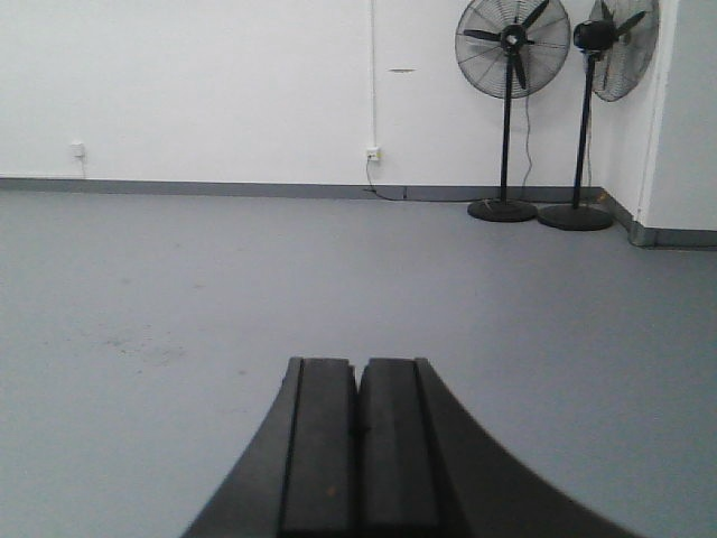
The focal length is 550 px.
**Question:** Camera distance of the spot at 74,36? Use meters. Leave out the unit.
**Answer:** 3.46

**Question:** The spot at 446,407 vs the white wall at 201,80: is the first one nearer the camera? Return a boolean.
**Answer:** true

**Question:** 2m — is the spot at 139,484 closer than that to the camera? Return a boolean.
**Answer:** true

**Question:** Depth of the spot at 440,102 minus depth of the spot at 66,309? Use meters. Leave out the unit.
**Answer:** 1.07

**Question:** For my depth test, please say which of the spot at 174,239 and the spot at 551,407 is the farther object.
**Answer:** spot at 174,239

**Question:** If I drew a straight line from the white wall at 201,80 to the spot at 446,407, how long would it be? Use meters. Leave out the unit.
**Answer:** 3.64

